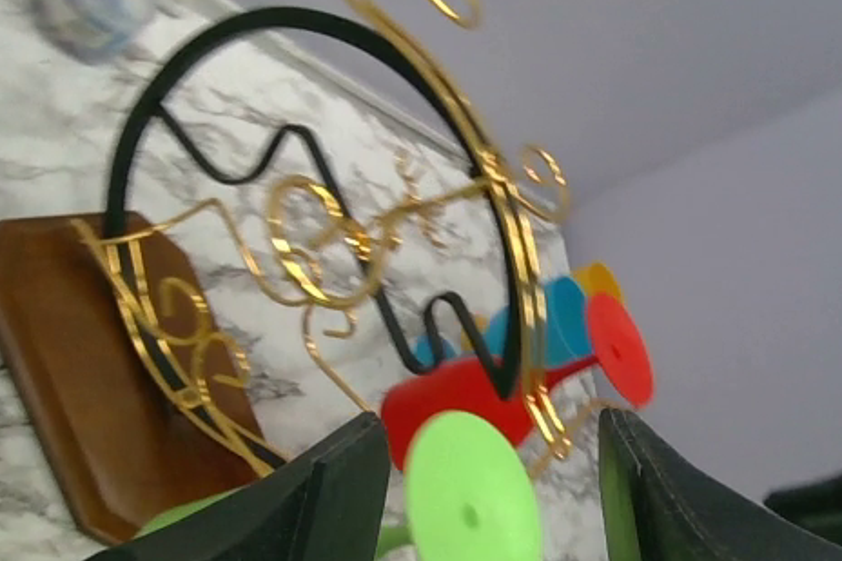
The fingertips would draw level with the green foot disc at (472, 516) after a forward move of 0.03 meters.
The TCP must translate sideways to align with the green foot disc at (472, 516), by 0.01 meters left.
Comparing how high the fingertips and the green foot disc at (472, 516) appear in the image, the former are higher.
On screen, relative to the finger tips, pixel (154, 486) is lower.
